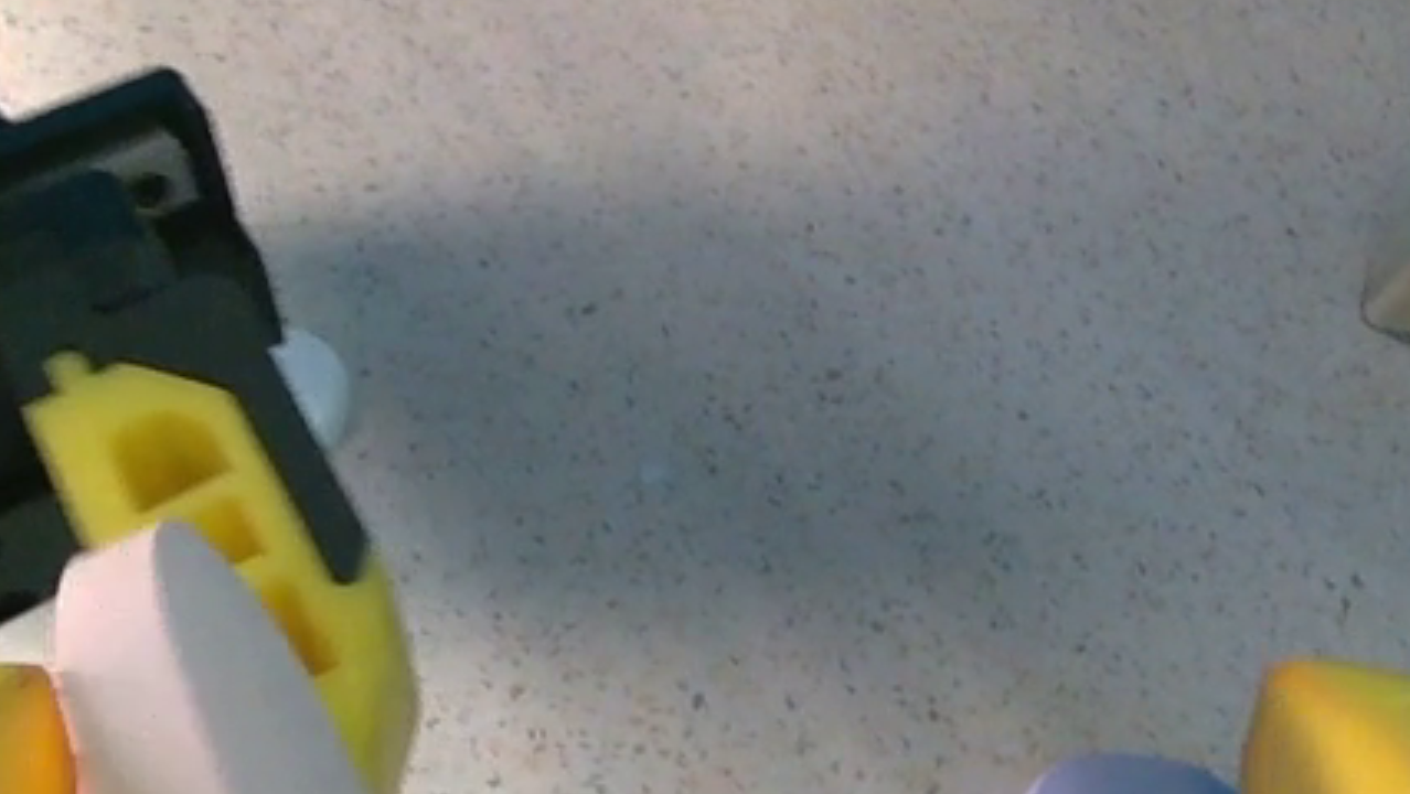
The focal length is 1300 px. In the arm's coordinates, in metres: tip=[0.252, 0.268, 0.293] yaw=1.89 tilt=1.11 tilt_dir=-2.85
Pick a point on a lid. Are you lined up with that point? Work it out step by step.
Lid: pixel (236, 769)
Going straight down, the gripper lands: below the image
Error right in the image ≈ -0.028 m
Error up in the image ≈ -0.003 m
Image right, in the arm's axes = (cos(yaw), sin(yaw)) = (cos(1.89), sin(1.89)) = (-0.314, 0.949)
Image up, in the arm's axes = (-sin(yaw), cos(yaw)) = (-0.949, -0.314)
Move = error right * image right + error up * image up = -0.028 * (-0.314, 0.949) + (-0.003) * (-0.949, -0.314) = (0.012, -0.026) m
Target = tip + move = (0.252, 0.268) + (0.012, -0.026) = (0.264, 0.242) m
Length of the move = sqrt(0.012^2 + (-0.026)^2) = 0.029 m
Lined up (within 0.02 m)? 0.029 >= 0.02, so no
